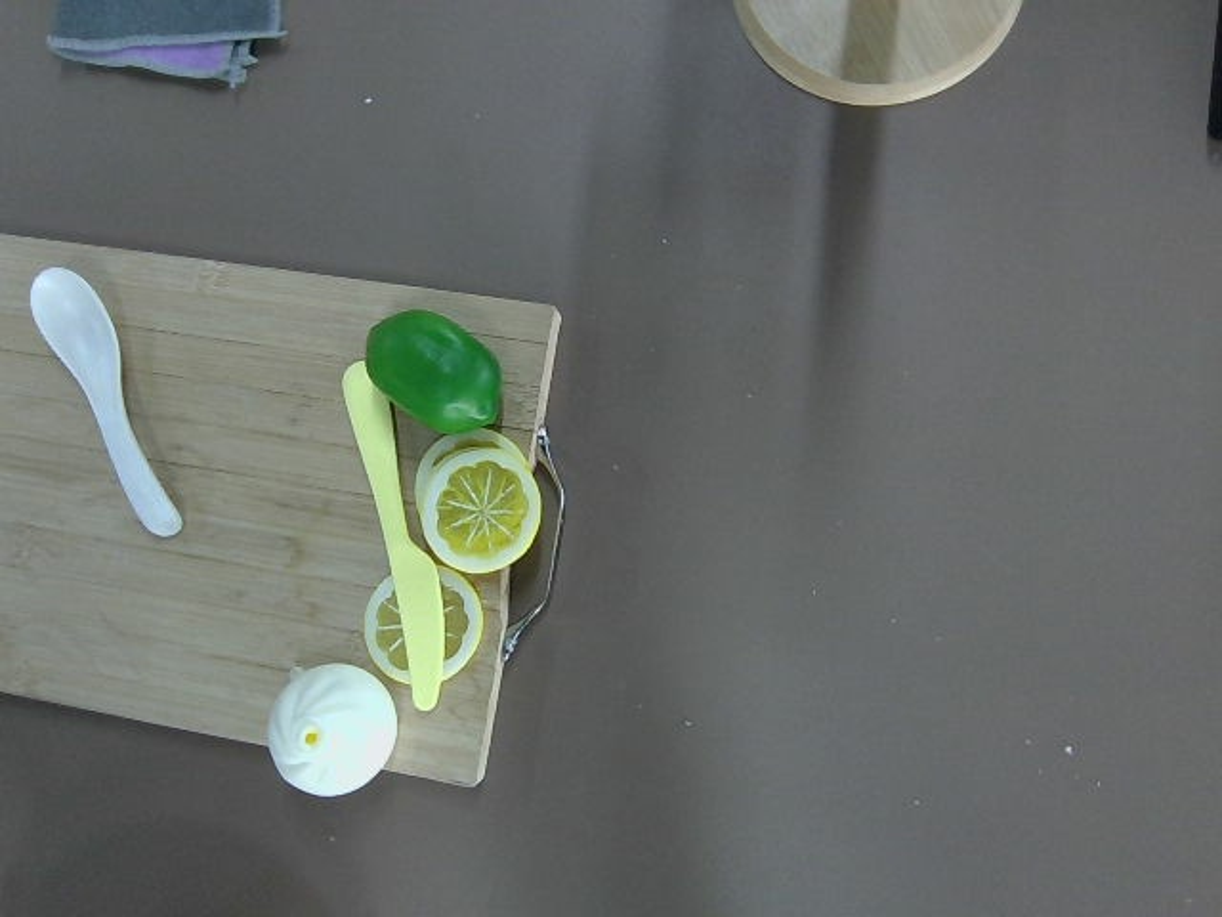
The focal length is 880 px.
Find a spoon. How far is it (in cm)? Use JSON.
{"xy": [69, 314], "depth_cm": 45.1}
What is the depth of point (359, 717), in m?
0.403
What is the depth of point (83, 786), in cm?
45.4
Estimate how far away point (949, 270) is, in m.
0.439
